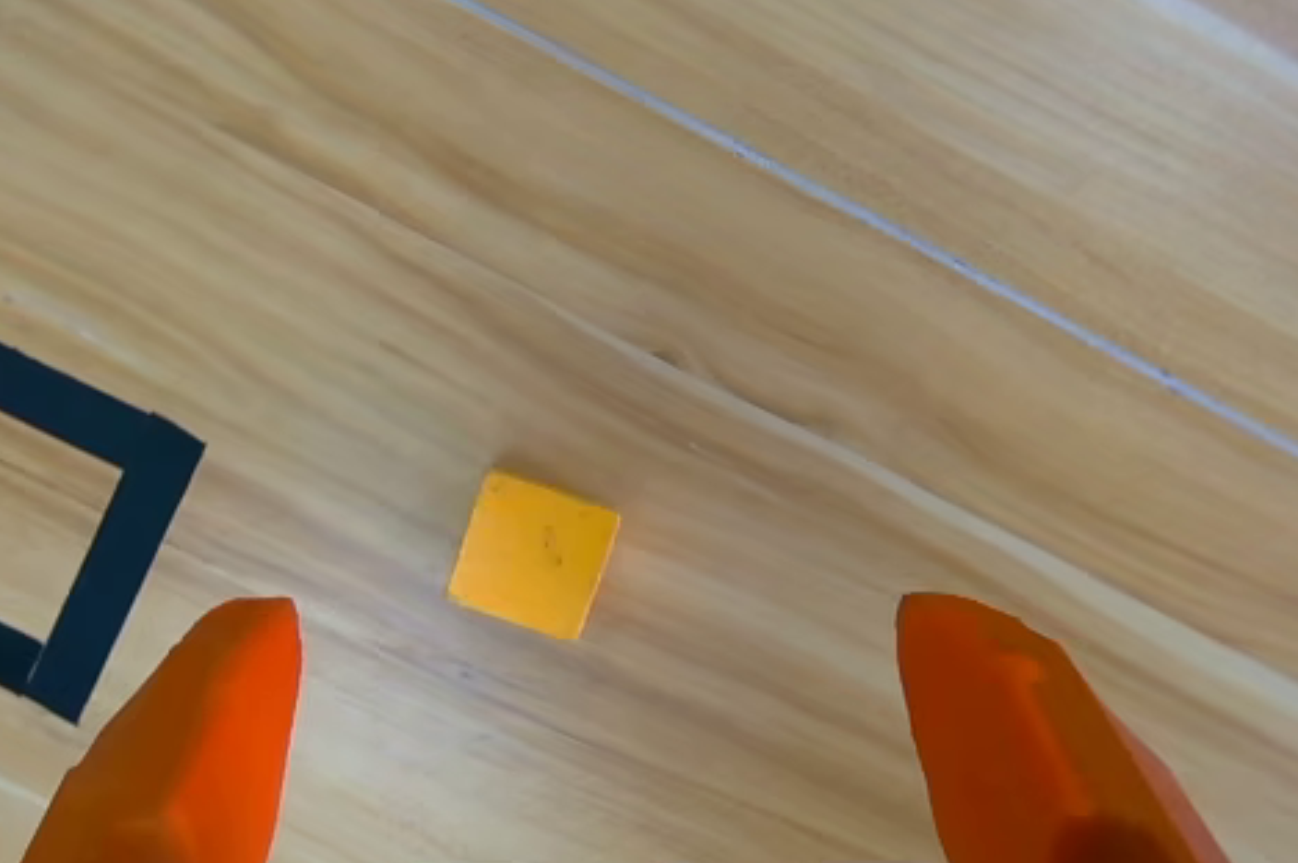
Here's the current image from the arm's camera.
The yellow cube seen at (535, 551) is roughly 0.039 m across.
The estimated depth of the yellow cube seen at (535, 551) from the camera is 0.308 m.
